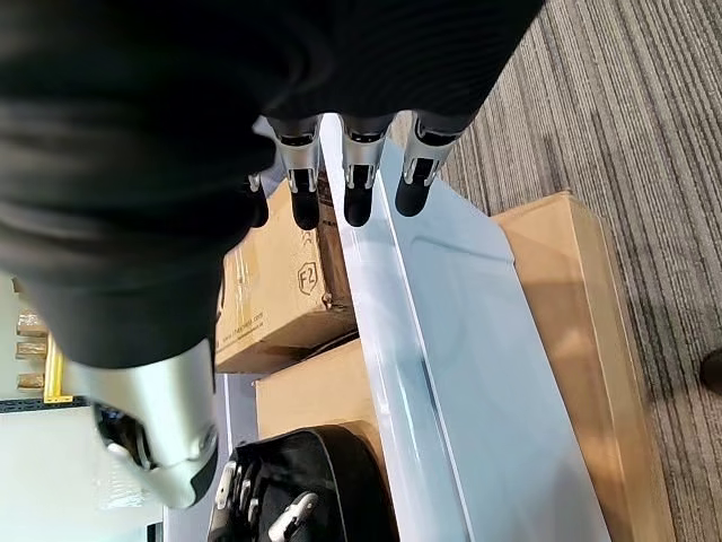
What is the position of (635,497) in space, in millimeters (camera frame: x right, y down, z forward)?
(281, 202, 341)

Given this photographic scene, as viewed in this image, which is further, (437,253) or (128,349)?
(437,253)

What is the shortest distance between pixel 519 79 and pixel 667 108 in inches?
9.06

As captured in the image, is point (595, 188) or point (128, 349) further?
point (595, 188)

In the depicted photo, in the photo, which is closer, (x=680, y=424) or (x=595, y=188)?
(x=680, y=424)

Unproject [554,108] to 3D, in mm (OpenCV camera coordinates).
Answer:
(337, -287, 572)

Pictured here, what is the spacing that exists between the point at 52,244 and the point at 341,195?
16.7 cm

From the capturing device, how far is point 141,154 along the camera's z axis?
0.046 m

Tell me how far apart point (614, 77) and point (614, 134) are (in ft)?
0.280

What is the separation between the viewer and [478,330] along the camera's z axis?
30.4 centimetres

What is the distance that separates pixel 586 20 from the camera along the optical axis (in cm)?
54.2

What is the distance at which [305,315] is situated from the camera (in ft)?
1.014

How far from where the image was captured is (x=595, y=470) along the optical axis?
0.358m

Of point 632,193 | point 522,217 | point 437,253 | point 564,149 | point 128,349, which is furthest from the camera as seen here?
point 564,149

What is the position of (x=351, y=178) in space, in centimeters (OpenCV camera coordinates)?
(0.3, -4.5, 14.6)

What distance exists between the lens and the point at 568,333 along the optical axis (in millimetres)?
390

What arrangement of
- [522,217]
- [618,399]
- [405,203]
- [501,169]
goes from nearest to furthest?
1. [405,203]
2. [618,399]
3. [522,217]
4. [501,169]

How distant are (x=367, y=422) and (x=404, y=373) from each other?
13.2 centimetres

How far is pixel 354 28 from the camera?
56mm

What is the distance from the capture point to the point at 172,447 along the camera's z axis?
2.93 inches

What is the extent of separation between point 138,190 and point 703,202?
62.5 cm

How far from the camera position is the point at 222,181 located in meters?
0.055

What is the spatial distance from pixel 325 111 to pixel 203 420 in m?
0.072
